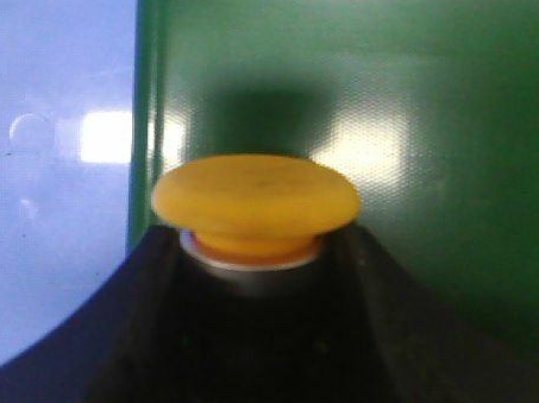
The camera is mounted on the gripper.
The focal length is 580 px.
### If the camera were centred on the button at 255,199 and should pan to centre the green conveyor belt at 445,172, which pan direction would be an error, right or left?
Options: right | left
left

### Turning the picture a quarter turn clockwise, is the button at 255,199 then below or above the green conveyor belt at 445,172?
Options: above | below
above

